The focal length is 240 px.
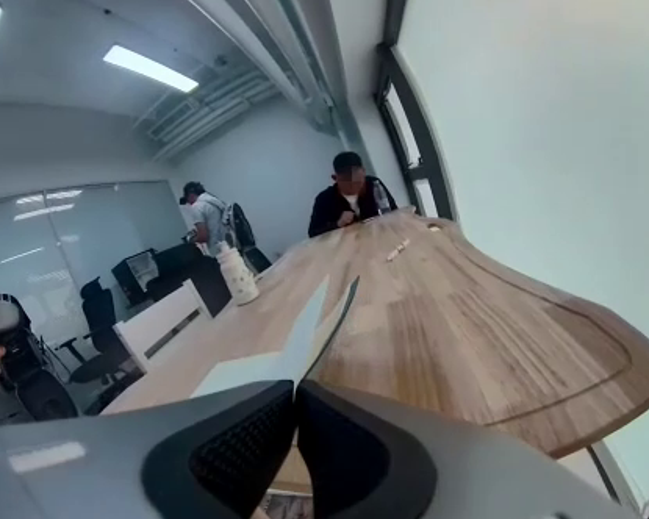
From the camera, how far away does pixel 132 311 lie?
2.348m

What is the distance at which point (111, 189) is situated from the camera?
7.937 ft

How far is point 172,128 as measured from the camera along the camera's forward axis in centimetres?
286.6

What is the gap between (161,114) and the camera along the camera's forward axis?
9.148 ft

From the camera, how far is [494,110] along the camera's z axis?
68.1 centimetres

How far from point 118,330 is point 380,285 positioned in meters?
0.668

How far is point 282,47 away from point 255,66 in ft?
6.431

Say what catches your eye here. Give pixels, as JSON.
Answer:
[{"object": "cover", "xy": [322, 341]}]

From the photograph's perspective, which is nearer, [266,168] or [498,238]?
[498,238]

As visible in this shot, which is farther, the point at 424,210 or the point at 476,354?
the point at 424,210

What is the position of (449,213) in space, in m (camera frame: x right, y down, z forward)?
(0.819, -0.300, 1.456)

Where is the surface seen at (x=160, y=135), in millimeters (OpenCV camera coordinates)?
(-2475, -1945, 2863)

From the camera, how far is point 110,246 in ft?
7.496

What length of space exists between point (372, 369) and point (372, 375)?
0.035 ft

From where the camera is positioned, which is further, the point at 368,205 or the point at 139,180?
the point at 139,180

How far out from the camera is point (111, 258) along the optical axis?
2273 mm

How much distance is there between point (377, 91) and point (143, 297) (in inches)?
124.89

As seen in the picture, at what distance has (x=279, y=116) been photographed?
3175mm
